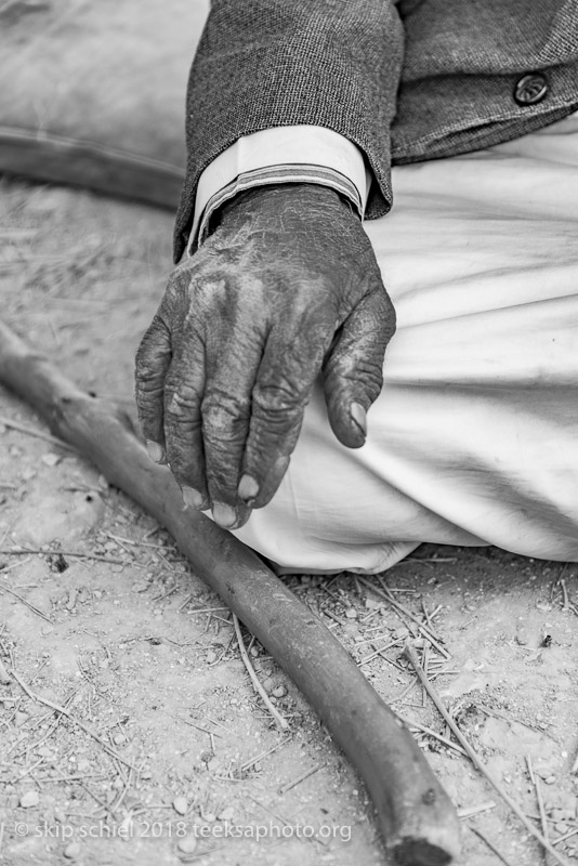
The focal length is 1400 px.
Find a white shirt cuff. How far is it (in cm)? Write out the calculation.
Location: (281, 167)
Edges: (197, 188), (362, 154)
Size in the image = √((362 − 197)² + (188 − 154)²) = 168 px
True size ≈ 8.8 cm
Depth = focal length × true size ÷ size in the image = 1400 × 8.8 ÷ 168 = 73.3 cm
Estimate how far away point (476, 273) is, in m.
0.733
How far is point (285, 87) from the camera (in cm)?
74.3
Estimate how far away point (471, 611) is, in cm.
77.6
